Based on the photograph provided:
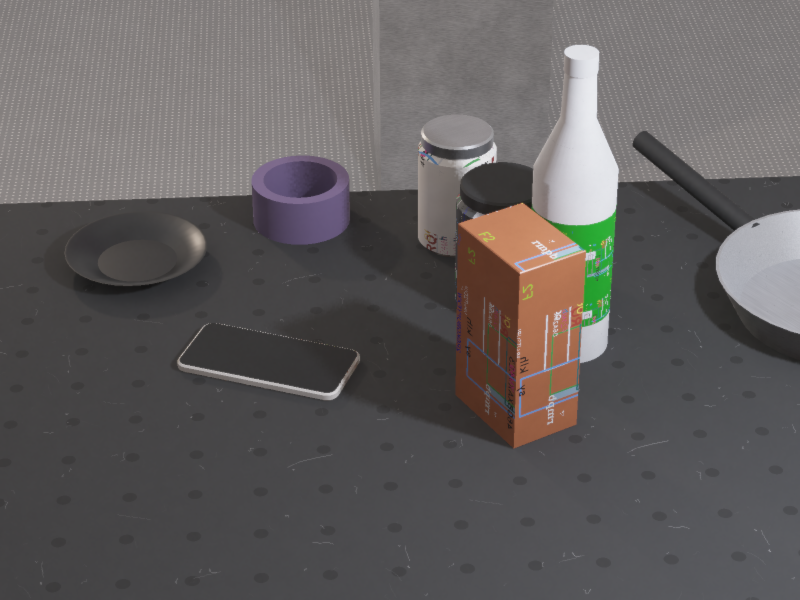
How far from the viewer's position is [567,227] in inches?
70.23

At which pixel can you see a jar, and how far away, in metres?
(445, 172), 1.963 metres

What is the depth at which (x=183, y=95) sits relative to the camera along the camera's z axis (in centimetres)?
394.9

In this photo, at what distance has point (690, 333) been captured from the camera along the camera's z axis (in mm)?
1905

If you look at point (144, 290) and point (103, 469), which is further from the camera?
point (144, 290)

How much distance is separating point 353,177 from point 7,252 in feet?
5.514

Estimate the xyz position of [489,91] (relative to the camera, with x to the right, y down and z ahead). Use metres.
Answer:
(0.155, -0.360, 3.465)

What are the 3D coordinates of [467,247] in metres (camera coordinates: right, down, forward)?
(0.058, -0.045, 1.720)

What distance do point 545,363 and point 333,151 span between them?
81.67 inches

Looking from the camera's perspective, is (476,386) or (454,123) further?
(454,123)

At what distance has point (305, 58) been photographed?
4084mm

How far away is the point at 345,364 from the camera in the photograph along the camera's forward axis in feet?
6.067

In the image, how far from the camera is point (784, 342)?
185.4cm

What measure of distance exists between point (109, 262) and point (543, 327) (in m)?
0.517

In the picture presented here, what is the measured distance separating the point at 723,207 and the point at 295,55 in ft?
7.197

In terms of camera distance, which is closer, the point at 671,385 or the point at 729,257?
the point at 671,385

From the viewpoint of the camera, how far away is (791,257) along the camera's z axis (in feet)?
6.585

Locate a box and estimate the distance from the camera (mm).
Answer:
(519, 323), 1683 mm

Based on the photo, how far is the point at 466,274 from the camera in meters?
1.736
